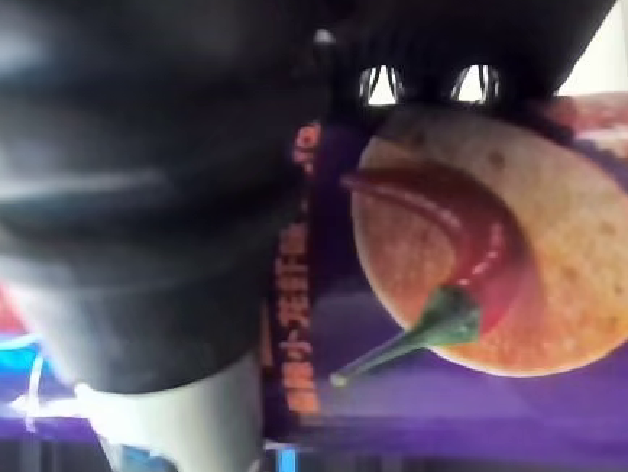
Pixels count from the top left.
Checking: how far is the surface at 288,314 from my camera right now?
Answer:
0.075 m.
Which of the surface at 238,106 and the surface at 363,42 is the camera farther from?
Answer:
The surface at 363,42.
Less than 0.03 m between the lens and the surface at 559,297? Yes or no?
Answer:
No.
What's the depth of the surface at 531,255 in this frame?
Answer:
0.071 m.
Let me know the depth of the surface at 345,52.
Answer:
0.076 m.
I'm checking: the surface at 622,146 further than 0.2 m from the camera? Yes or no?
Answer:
No.
